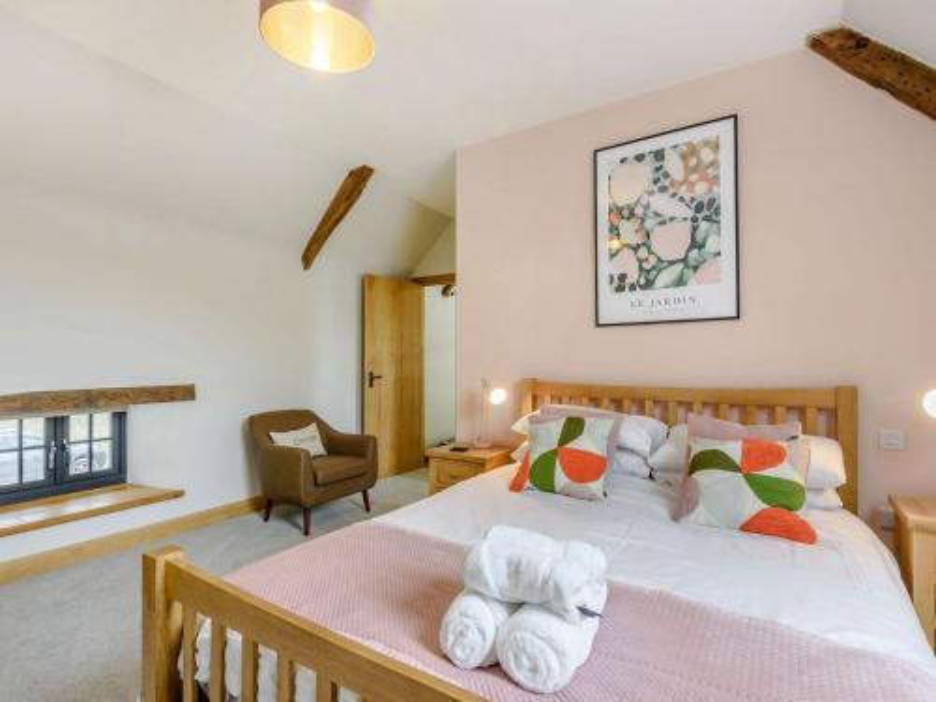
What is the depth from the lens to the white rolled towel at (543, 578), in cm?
107.2
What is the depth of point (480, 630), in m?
1.018
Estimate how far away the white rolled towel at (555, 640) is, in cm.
95.8
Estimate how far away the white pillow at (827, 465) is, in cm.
197.8
